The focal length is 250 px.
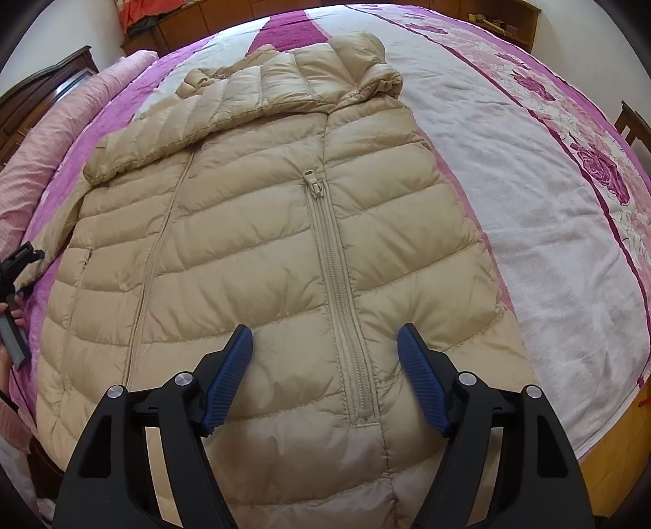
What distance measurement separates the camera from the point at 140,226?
0.17 metres

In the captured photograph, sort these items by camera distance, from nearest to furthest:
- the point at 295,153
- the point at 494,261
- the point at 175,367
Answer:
the point at 175,367 → the point at 494,261 → the point at 295,153

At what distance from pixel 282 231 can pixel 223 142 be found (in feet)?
0.42

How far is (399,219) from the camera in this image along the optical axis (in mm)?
132

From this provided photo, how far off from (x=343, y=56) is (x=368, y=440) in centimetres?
31.4

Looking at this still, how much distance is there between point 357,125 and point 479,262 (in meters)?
0.13

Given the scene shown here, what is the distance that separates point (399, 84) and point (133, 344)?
11.05 inches

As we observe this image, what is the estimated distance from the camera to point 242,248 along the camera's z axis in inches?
5.42

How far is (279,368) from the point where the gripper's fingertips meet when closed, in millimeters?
34

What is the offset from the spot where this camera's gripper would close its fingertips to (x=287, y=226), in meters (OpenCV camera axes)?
(-0.022, -0.059, 0.012)

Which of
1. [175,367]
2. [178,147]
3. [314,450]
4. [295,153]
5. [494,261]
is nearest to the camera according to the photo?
[314,450]

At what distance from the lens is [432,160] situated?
0.491 ft

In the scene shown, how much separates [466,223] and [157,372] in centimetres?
19.0

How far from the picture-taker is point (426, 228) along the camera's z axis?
0.13m

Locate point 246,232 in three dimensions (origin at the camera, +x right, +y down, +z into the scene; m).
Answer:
(-0.045, -0.020, 0.142)

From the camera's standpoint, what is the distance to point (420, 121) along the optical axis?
199mm

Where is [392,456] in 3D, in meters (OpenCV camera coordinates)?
(0.027, 0.076, 0.076)

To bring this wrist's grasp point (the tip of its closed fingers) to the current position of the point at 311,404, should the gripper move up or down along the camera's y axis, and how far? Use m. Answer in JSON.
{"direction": "down", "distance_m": 0.022}

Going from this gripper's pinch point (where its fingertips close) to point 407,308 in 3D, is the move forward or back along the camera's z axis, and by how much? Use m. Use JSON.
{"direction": "back", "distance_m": 0.020}

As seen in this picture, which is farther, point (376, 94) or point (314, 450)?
point (376, 94)

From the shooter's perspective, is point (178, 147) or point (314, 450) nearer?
point (314, 450)

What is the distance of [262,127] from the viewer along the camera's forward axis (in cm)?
19.1

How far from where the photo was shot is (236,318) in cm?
11.8

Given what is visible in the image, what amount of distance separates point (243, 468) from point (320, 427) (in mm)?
41

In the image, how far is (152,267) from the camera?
0.14 m

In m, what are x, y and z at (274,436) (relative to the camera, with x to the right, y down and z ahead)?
(-0.021, 0.071, 0.087)

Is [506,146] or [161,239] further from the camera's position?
[506,146]
